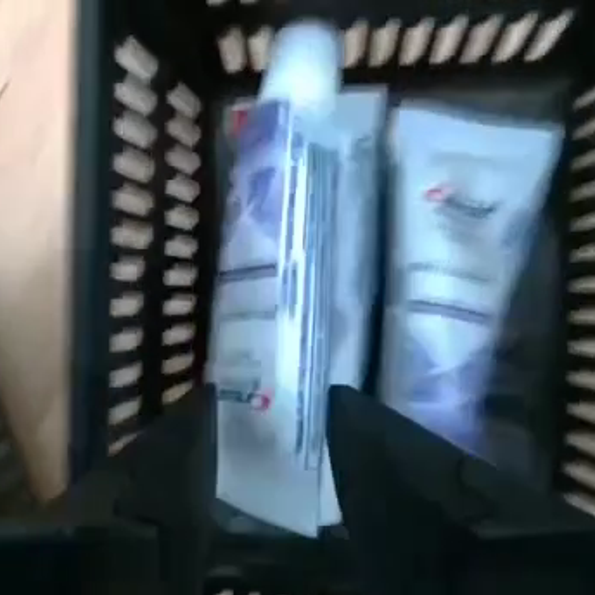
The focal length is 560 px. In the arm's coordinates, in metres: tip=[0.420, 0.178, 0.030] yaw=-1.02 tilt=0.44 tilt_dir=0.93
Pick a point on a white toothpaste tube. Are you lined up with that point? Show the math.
White toothpaste tube: pixel (275, 260)
Where the gripper would land: (277, 412)
Offset right in the image ≈ 0.000 m
Offset up in the image ≈ 0.031 m
Image right, in the arm's axes = (cos(yaw), sin(yaw)) = (cos(-1.02), sin(-1.02)) = (0.523, -0.852)
Image up, in the arm's axes = (-sin(yaw), cos(yaw)) = (0.852, 0.523)
Move = offset right × image right + offset up × image up = 0.000 × (0.523, -0.852) + 0.031 × (0.852, 0.523) = (0.026, 0.016) m
Target = tip + move = (0.420, 0.178) + (0.026, 0.016) = (0.446, 0.194) m
Distance to move = √(0.026² + 0.016²) = 0.031 m
Lined up (within 0.02 m)? 0.031 ≥ 0.02, so no
